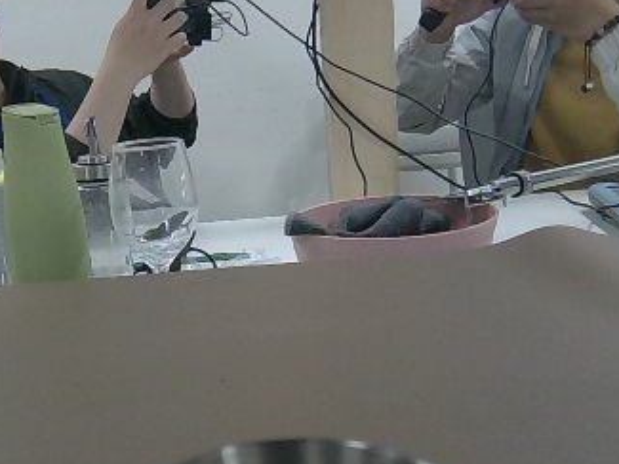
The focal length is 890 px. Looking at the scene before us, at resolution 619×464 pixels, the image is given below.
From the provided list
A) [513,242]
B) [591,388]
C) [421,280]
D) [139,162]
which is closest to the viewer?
[591,388]

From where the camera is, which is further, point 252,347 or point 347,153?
point 347,153

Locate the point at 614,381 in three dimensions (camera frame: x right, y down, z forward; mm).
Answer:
(144, 72, 438)

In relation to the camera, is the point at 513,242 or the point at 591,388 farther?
the point at 513,242

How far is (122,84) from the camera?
133.5 cm

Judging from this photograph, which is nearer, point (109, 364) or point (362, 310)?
point (109, 364)

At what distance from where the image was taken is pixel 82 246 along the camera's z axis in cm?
74.7

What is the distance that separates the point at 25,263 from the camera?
0.73m

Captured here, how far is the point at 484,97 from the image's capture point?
1.67 metres

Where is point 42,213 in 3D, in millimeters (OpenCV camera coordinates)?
(-220, -16, 719)

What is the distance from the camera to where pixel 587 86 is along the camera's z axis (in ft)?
5.08

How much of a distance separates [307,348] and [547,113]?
1209 mm

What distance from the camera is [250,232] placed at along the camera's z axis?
127.4 cm

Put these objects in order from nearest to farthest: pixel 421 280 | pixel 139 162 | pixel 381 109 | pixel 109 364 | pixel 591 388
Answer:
1. pixel 591 388
2. pixel 109 364
3. pixel 421 280
4. pixel 139 162
5. pixel 381 109

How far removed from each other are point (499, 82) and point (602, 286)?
3.607 ft

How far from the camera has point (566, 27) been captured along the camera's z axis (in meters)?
1.38

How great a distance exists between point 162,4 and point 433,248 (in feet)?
2.49

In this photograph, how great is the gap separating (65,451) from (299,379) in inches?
5.09

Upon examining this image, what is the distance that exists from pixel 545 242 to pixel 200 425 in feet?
1.21

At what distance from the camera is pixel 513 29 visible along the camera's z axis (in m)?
1.60

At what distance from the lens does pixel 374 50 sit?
4.116 feet

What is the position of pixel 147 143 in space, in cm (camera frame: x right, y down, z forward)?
(-14.1, -7.7, 76.9)

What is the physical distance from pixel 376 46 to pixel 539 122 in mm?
483
